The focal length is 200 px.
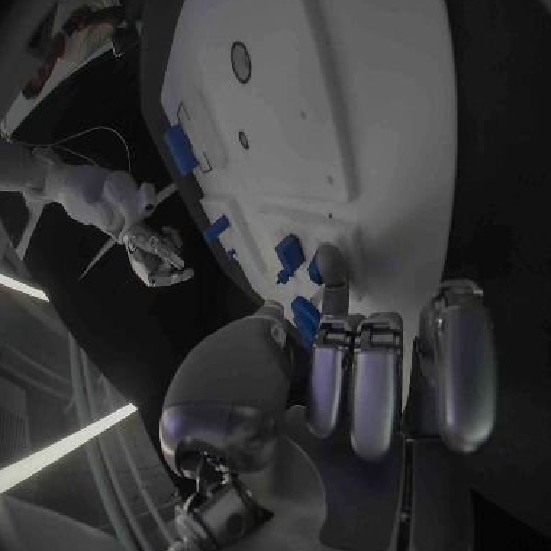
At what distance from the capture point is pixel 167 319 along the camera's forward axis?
1161 millimetres

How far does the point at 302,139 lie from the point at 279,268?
171mm

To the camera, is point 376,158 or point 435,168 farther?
point 376,158

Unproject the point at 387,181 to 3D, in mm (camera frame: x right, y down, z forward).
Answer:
(52, -37, 80)

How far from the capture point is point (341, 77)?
6.8cm

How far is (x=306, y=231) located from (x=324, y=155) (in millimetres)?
56

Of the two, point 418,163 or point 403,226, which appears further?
point 403,226

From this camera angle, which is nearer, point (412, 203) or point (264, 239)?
point (412, 203)

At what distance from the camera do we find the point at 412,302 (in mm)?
104

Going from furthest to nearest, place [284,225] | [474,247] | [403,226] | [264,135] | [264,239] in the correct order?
[264,239]
[284,225]
[264,135]
[403,226]
[474,247]

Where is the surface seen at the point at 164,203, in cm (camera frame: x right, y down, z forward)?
(-72.9, -38.0, 116.9)

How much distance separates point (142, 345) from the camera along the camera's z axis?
3.715ft

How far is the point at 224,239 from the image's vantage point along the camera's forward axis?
0.369m

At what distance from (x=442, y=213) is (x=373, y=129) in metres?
0.043

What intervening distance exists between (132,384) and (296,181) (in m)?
1.616

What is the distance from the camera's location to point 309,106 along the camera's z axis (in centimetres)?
8.1

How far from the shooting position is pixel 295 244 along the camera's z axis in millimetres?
161

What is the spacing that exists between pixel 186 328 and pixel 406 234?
1319 mm

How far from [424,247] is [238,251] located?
11.06 inches

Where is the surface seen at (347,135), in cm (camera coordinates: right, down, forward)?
(3.3, -5.5, 8.3)

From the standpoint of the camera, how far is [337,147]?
83 mm

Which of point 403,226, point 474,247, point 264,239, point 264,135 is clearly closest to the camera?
point 474,247

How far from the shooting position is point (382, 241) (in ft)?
0.334
